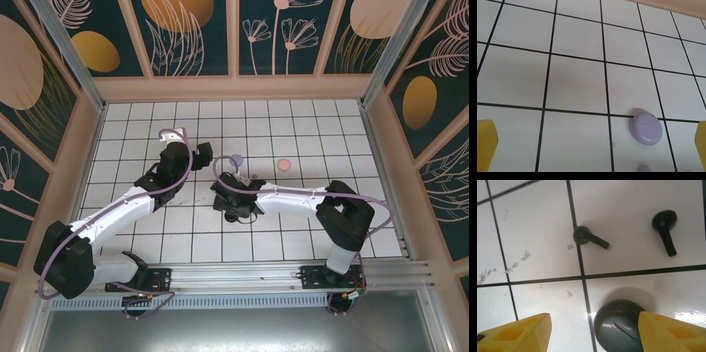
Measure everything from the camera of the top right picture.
need width of the round lilac case at (646, 127)
Report lengths in inches. A rough figure will do.
The round lilac case at (646, 127) measures 2 inches across.
